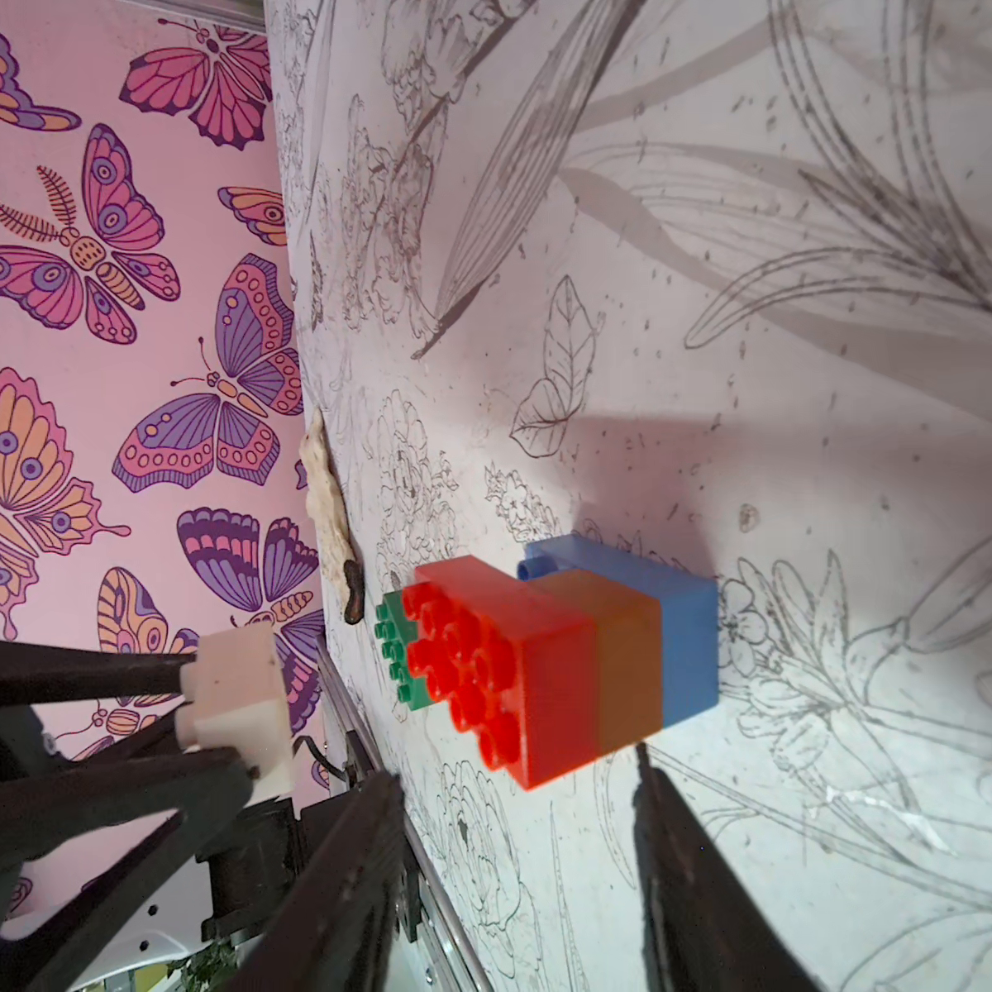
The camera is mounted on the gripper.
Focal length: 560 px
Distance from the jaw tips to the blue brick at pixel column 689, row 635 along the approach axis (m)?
0.044 metres

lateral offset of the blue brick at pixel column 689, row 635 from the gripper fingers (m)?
right 0.042 metres

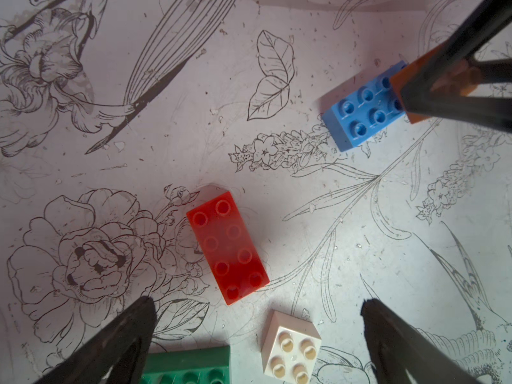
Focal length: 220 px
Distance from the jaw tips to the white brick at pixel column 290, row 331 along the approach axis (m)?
0.027 metres

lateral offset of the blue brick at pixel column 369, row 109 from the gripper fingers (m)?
right 0.076 metres

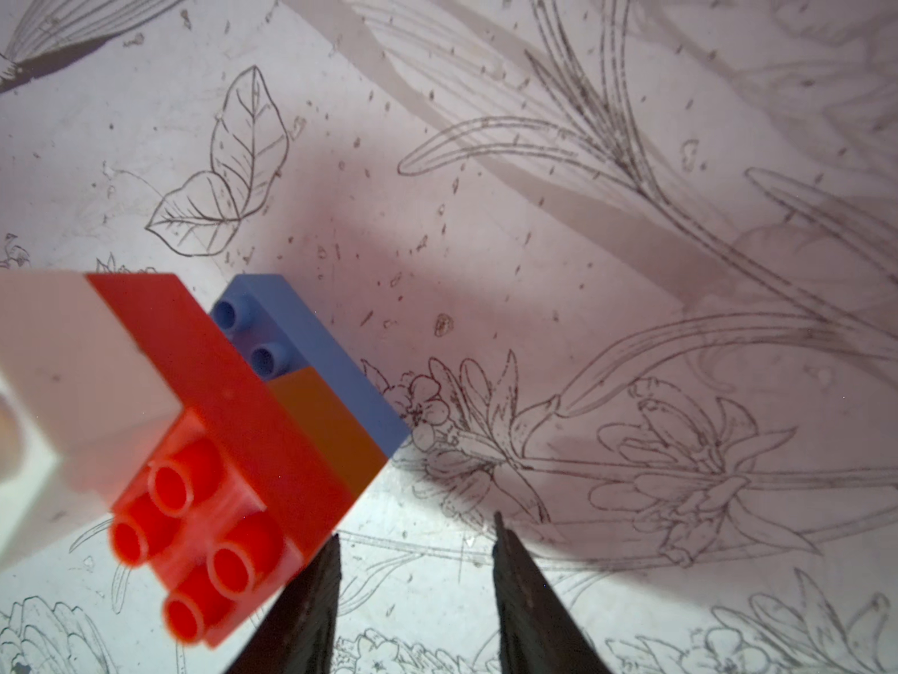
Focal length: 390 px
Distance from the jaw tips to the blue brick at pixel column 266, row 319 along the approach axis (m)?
0.033 metres

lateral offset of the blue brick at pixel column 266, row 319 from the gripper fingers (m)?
left 0.041 metres

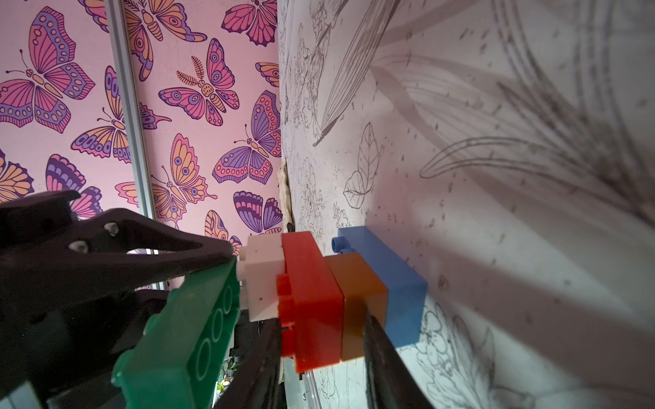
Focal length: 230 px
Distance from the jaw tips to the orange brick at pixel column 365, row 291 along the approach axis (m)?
0.007 metres

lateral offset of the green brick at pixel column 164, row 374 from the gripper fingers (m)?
left 0.049 metres

